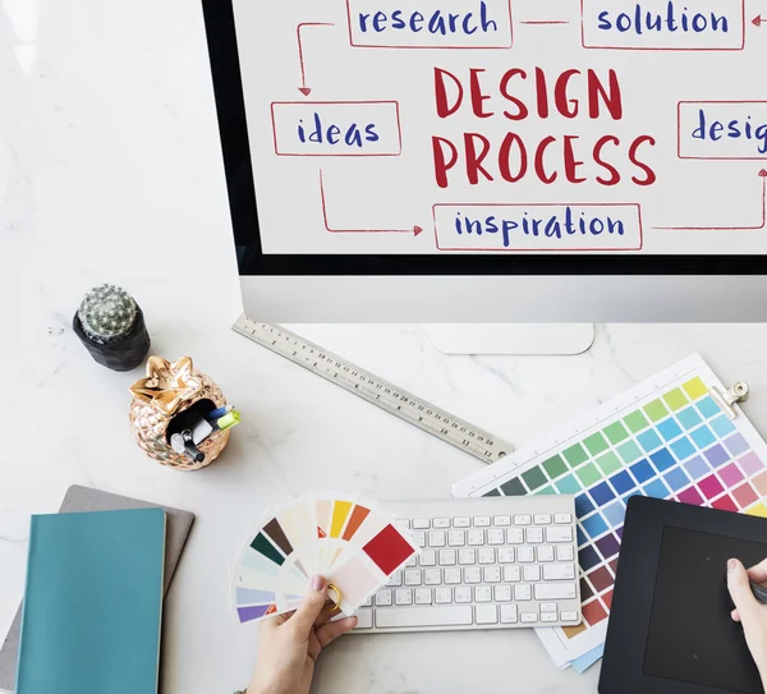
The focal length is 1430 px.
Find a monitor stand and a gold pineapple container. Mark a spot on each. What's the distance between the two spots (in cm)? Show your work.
Monitor stand: at (510, 338), depth ≈ 148.4 cm
Gold pineapple container: at (173, 409), depth ≈ 135.5 cm
Gap across the image ≈ 33.8 cm
Depth gap = 148.4 − 135.5 = 12.9 cm
Distance = √(gap across the image² + depth gap²) = √(33.8² + 12.9²) = 36.2 cm
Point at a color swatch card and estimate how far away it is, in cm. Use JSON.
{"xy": [318, 551], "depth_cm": 131.8}
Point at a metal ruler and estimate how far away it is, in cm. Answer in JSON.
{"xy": [376, 390], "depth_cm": 147.1}
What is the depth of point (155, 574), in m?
1.370
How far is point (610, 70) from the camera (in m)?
1.181
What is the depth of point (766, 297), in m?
1.284
